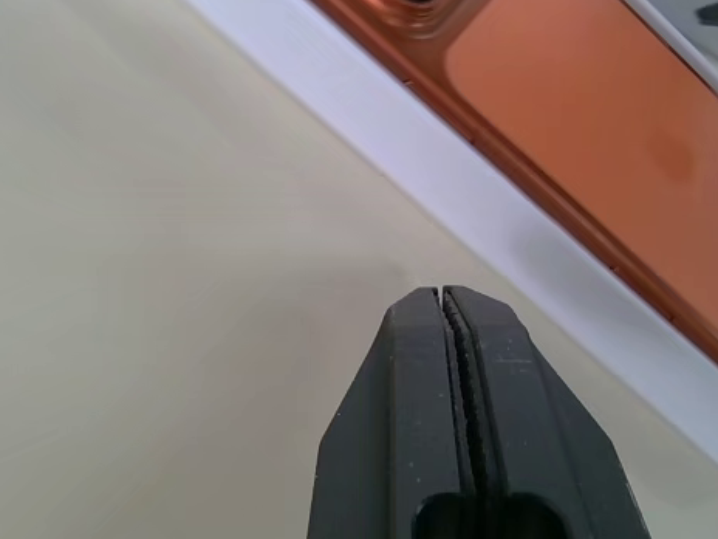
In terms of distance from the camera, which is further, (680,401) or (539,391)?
(680,401)

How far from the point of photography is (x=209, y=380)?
0.328 feet

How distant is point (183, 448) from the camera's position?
0.313 feet

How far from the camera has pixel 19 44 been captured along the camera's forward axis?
111 millimetres

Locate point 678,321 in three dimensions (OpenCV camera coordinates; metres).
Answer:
(0.064, 0.010, 0.118)

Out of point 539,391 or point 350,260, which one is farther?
point 350,260

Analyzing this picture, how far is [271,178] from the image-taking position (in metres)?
0.12

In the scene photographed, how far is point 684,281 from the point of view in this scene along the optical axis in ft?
0.39

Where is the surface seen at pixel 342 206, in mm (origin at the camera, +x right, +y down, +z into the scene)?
(-3, -13, 126)

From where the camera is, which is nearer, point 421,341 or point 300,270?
point 421,341

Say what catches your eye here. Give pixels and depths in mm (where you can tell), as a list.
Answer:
- white box (353,110): 122 mm
- phone (616,110)

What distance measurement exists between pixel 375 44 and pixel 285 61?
22 millimetres

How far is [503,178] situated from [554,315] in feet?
0.12

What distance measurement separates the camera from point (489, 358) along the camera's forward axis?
0.07 m

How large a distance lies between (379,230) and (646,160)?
2.35 inches

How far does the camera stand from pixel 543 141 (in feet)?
0.38

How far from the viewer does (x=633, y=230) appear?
0.12 m
